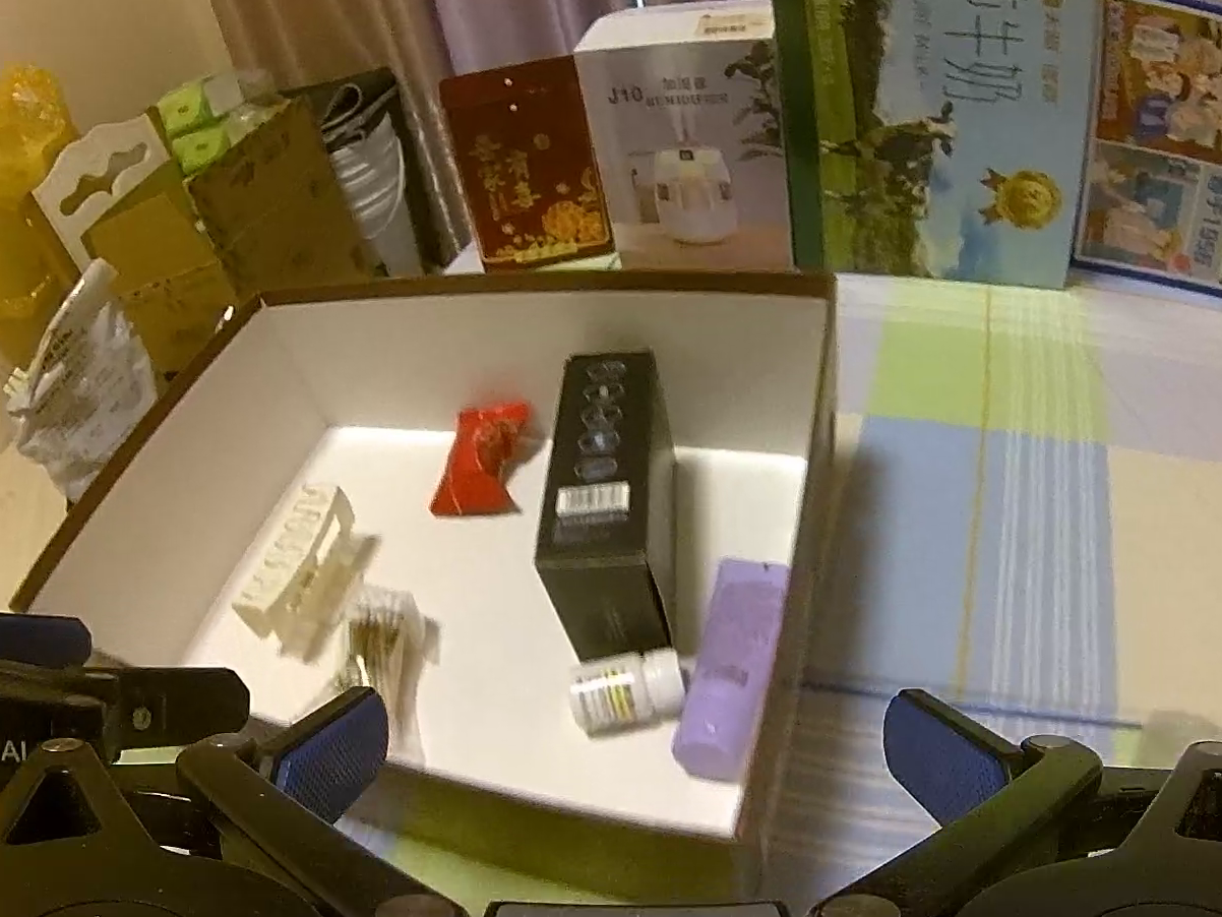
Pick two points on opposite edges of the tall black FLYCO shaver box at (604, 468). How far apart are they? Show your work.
Real size ≈ 14.2 cm
Edge pixels: (604, 354), (604, 656)
Apparent size = 656 − 354 = 302 px
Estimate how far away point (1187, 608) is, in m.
0.300
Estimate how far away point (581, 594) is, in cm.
29.9
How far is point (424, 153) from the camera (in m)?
1.470
